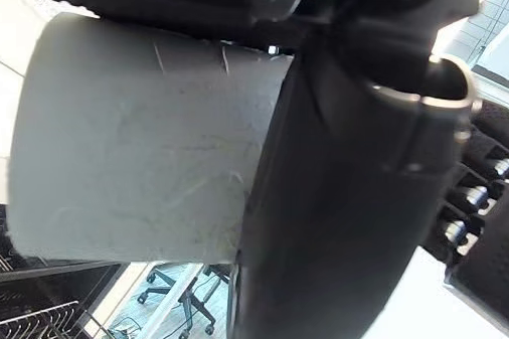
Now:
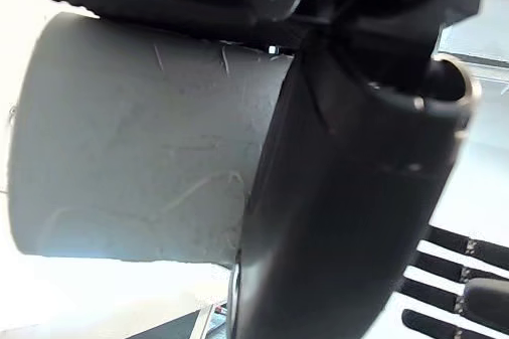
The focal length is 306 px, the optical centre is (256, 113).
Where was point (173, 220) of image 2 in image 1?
moved
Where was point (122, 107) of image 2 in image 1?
moved
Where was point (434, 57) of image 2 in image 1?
on the gripper
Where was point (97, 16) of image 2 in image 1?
on the gripper
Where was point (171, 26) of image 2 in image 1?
on the gripper
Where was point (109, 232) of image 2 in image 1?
moved
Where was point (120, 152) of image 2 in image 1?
moved
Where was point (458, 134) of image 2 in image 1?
on the gripper
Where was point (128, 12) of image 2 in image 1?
on the gripper
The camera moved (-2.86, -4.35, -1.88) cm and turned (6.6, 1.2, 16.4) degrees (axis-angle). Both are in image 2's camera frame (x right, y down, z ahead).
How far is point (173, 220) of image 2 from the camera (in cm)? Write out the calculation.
Match in image 1: it moved, so can't triangulate
Depth by eye: about 7.5 cm
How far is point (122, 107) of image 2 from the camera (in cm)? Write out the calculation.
Match in image 1: it moved, so can't triangulate
Depth by eye: about 7.3 cm
